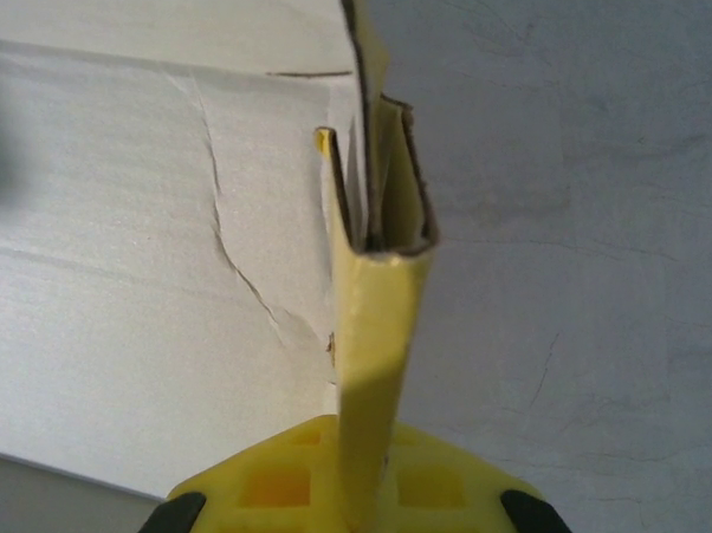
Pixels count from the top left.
- the point at [147, 290] range from camera: 19.0 cm.
- Distance (the point at [26, 345], the point at [56, 296]): 2.2 cm.
- the point at [56, 296] depth: 18.0 cm.
